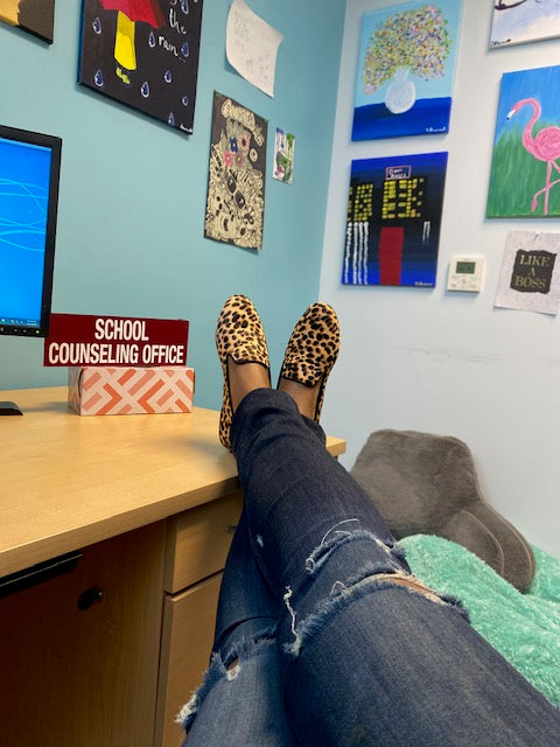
longer object the red sign at x=116, y=341 vs the small framed artwork at x=394, y=221: small framed artwork
distance from the small framed artwork at x=394, y=221 to the red sign at x=116, y=341 (m): 1.10
more distant of the red sign at x=116, y=341 / the small framed artwork at x=394, y=221: small framed artwork
